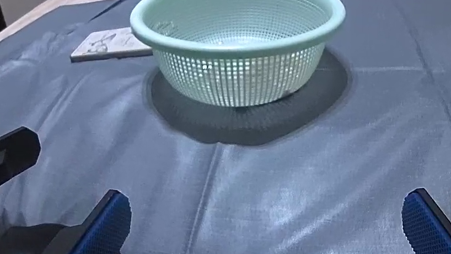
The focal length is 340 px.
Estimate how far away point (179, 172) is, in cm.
24.4
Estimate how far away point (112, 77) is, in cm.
36.8
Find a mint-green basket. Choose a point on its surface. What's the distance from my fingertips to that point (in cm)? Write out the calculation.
Where the fingertips would meet: at (266, 190), depth ≈ 12.9 cm
Mint-green basket: at (246, 50), depth ≈ 23.4 cm
Ahead = object depth - fingertip depth = 23.4 - 12.9 = 10.5 cm
Right of the fingertips ≈ -1.3 cm
Down from the fingertips ≈ -6.9 cm
Distance = √(ahead² + right² + down²) = √(10.5² + (-1.3)² + (-6.9)²) = 12.6 cm
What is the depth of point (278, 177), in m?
0.23
